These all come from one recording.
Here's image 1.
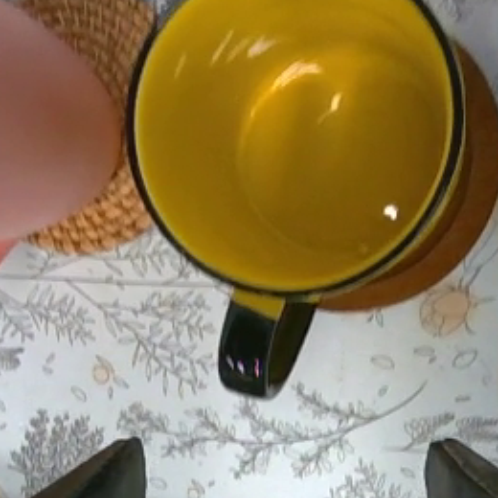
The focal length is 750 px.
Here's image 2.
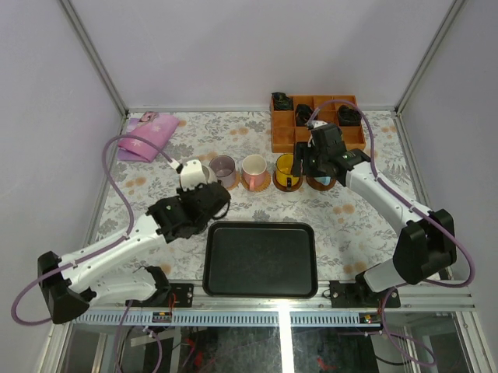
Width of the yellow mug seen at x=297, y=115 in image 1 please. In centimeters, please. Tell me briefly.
8.6 centimeters or so.
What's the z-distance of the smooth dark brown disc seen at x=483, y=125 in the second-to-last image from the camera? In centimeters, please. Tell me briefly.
Roughly 25.6 centimeters.
